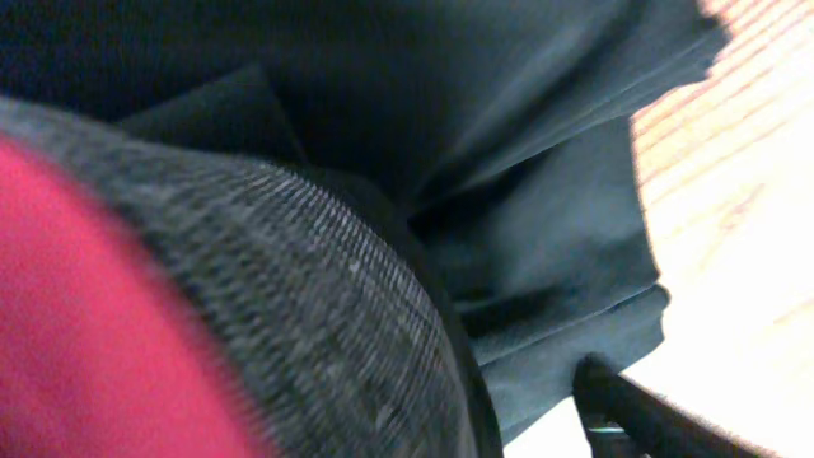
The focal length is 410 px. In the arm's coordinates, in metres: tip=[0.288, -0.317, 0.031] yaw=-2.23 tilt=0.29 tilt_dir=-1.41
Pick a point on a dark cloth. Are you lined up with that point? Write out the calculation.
Dark cloth: at (455, 99)
Where the gripper would land: (385, 312)
Error right in the picture ≈ 0.021 m
Error up in the picture ≈ 0.063 m
Picture right, in the arm's axes = (cos(yaw), sin(yaw)) = (cos(-2.23), sin(-2.23)) = (-0.612, -0.790)
Picture up, in the arm's axes = (-sin(yaw), cos(yaw)) = (0.790, -0.612)
Move = error right × picture right + error up × picture up = 0.021 × (-0.612, -0.790) + 0.063 × (0.790, -0.612) = (0.037, -0.055) m
New position = tip + move = (0.288, -0.317) + (0.037, -0.055) = (0.325, -0.372) m
Length of the move = √(0.037² + (-0.055)²) = 0.066 m
Lined up (within 0.02 m)? 0.066 ≥ 0.02, so no
